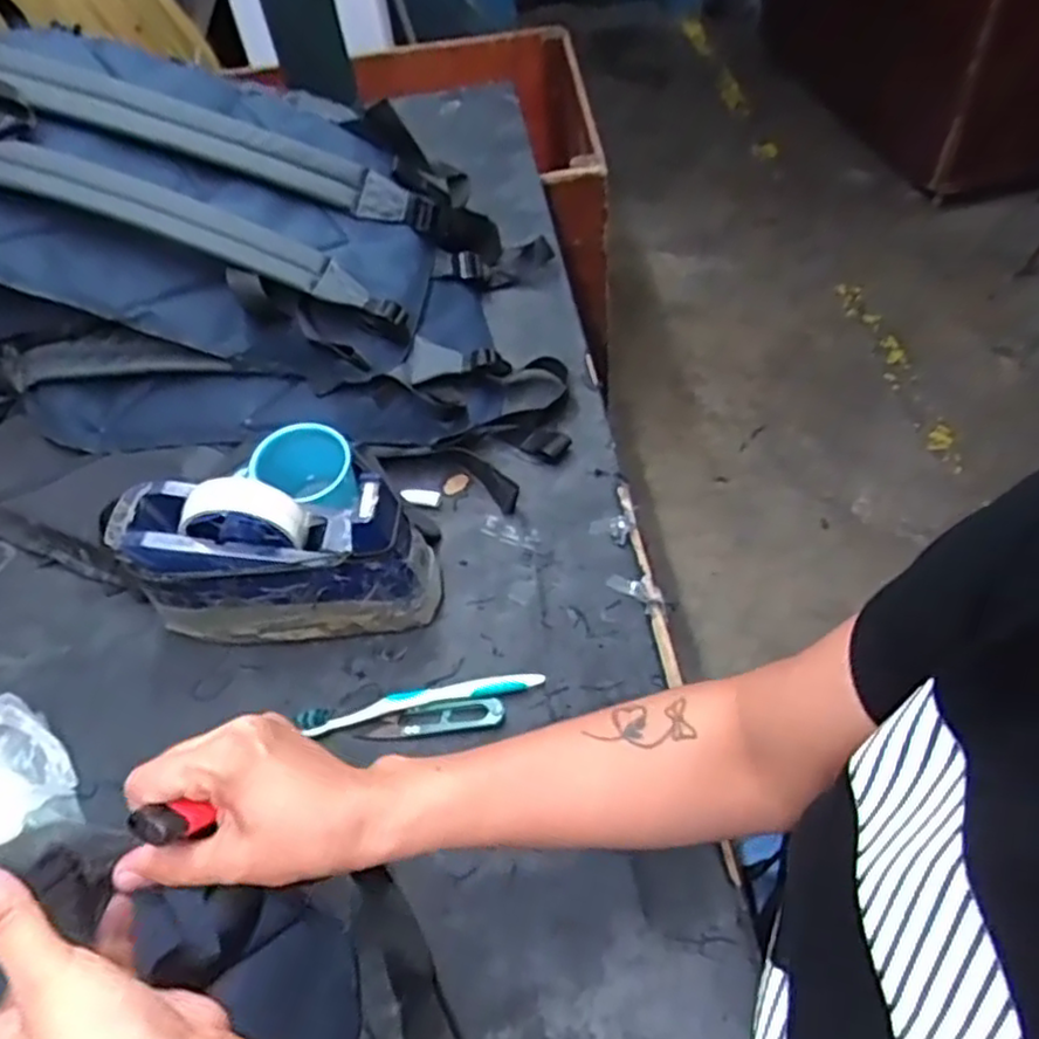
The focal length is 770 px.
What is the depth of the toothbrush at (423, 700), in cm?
54.0
